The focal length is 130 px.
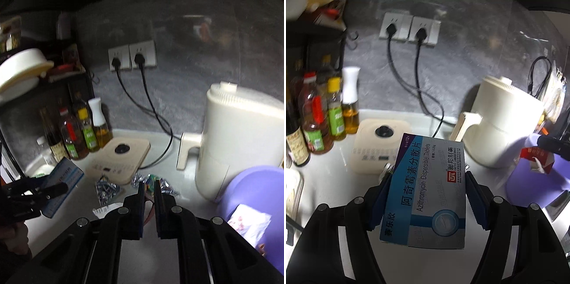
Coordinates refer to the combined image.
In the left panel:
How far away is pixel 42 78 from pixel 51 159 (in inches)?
12.93

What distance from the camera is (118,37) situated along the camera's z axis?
14.36 inches

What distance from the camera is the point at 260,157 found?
16.6cm

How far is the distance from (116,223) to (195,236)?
0.040 metres

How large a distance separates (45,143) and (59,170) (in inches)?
13.92

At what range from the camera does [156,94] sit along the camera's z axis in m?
0.437

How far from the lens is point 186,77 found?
0.367 meters

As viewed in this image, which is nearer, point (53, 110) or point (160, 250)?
point (160, 250)

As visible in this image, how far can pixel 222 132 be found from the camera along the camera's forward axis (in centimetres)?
19.9

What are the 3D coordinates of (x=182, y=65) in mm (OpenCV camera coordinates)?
(121, -234, 351)

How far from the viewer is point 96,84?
1.650 feet

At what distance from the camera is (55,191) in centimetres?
16.2

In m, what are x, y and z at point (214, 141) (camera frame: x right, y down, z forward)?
(0.132, -0.003, 0.224)

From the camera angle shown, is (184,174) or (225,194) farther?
(184,174)

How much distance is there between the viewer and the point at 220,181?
236 mm

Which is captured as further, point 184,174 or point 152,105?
point 152,105

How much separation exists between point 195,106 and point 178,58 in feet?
0.540
